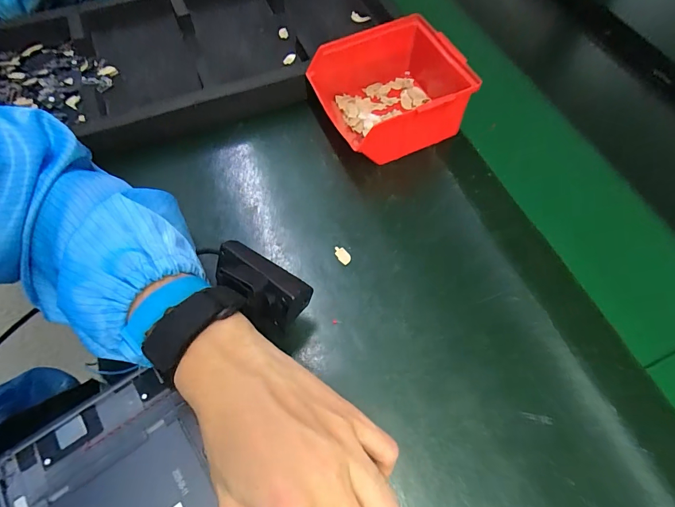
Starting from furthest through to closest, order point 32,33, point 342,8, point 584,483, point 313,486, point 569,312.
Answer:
point 342,8 > point 32,33 > point 569,312 > point 584,483 > point 313,486

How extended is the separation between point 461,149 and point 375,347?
23.1cm

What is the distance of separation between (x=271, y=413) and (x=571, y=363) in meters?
0.239

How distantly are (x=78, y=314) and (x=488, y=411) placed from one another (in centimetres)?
28.9

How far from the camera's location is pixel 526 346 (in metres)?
0.301

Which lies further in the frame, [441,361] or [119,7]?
[119,7]

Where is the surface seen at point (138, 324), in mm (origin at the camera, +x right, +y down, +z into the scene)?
(-126, 45, 237)

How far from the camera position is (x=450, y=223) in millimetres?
355

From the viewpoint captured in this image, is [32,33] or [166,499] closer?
[166,499]

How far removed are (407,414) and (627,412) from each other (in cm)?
16.4

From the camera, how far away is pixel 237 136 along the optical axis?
0.404 m

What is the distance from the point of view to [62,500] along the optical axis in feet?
0.757

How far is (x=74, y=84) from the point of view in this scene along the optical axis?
41.6 centimetres

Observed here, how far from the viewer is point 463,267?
1.095 ft

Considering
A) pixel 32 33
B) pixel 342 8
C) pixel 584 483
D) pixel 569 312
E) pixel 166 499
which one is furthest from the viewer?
pixel 342 8

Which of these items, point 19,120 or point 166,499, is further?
point 19,120

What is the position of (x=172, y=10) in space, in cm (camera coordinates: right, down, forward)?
(-20.8, -30.7, 47.5)

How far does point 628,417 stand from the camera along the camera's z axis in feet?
0.898

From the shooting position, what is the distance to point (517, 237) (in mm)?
343

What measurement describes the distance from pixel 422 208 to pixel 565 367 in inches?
7.13

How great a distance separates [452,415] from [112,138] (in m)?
0.401

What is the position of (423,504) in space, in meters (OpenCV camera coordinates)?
(0.059, 0.170, 0.251)

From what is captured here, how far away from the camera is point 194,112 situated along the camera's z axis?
0.380m
